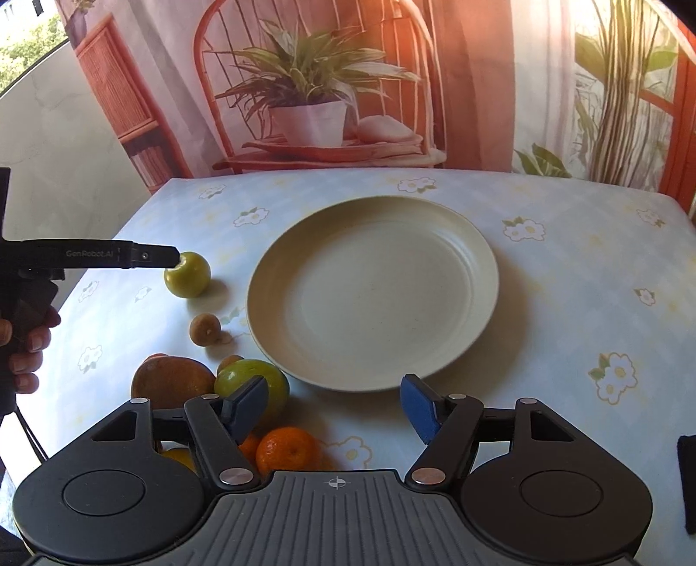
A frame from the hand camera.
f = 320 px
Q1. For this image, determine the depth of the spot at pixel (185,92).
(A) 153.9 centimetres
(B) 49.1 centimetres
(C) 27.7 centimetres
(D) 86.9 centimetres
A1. B

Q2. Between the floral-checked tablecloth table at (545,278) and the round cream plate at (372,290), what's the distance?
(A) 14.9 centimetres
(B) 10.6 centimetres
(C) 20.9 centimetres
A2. A

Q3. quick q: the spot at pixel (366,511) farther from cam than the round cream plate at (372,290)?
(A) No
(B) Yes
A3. A

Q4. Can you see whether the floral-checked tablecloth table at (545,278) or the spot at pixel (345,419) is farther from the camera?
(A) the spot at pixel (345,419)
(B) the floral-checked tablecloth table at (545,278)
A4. B

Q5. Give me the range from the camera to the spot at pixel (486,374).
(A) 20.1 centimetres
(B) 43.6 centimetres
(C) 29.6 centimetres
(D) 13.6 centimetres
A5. A

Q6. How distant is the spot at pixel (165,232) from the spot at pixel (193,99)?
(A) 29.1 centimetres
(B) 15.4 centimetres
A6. A

